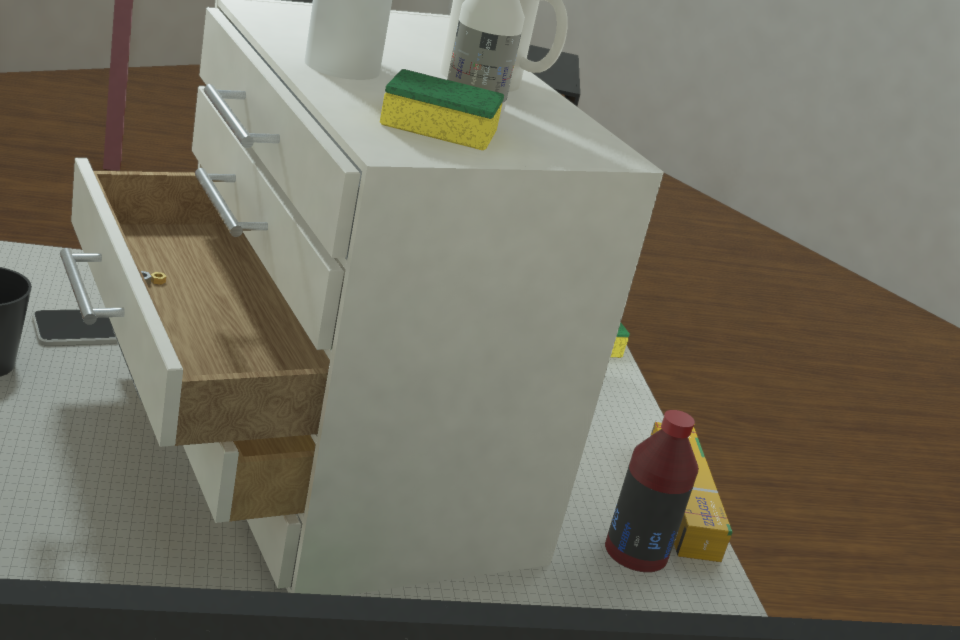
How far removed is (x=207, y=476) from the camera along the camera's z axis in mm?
1055

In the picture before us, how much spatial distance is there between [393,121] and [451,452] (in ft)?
0.97

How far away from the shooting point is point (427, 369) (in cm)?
103.9

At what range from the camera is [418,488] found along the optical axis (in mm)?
1102

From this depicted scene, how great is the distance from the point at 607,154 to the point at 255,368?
1.187 ft

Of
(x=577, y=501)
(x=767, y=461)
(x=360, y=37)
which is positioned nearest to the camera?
(x=360, y=37)

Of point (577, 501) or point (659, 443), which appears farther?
point (577, 501)

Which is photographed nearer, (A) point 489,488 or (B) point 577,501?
(A) point 489,488

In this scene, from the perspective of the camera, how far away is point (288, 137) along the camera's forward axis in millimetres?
1036

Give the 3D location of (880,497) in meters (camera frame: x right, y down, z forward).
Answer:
(0.912, 0.404, 2.835)

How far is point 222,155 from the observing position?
3.967ft

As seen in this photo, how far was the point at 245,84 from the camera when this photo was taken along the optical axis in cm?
113.6

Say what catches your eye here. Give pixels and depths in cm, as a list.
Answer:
- sponge [441,109]: 99.0 cm

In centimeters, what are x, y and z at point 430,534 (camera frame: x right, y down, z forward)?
(-4.5, 19.6, 113.7)

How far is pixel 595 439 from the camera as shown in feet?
4.78

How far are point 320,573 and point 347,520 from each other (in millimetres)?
59

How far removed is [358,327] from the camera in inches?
38.87

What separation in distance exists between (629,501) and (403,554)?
0.783ft
